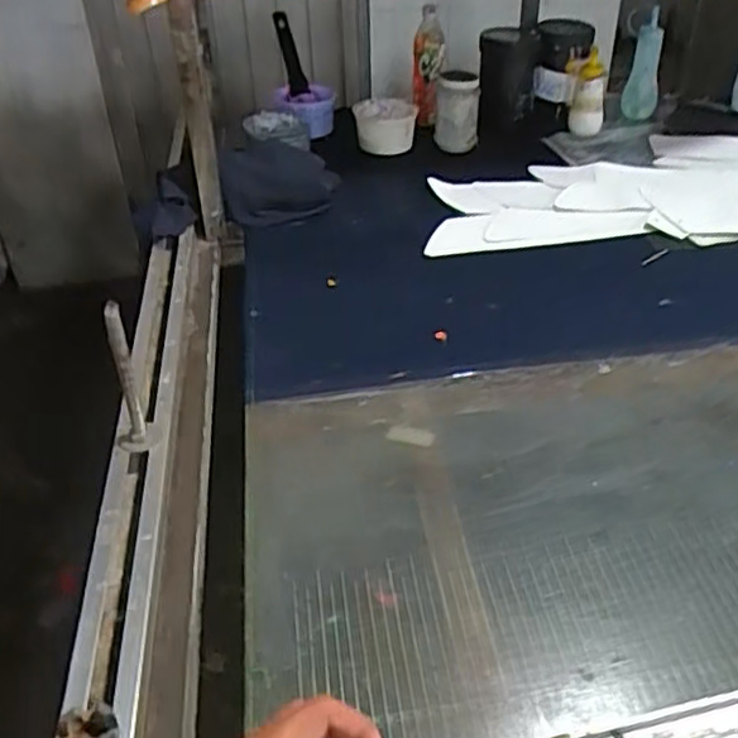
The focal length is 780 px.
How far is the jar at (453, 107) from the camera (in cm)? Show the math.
Endpoints: (458, 70), (454, 154)
True span ≈ 16.4 cm
Span in pixels = √((458 - 454)² + (154 - 70)²) = 84 px
Distance = focal length × true span / span in pixels = 780 × 16.4 / 84 = 152.3 cm
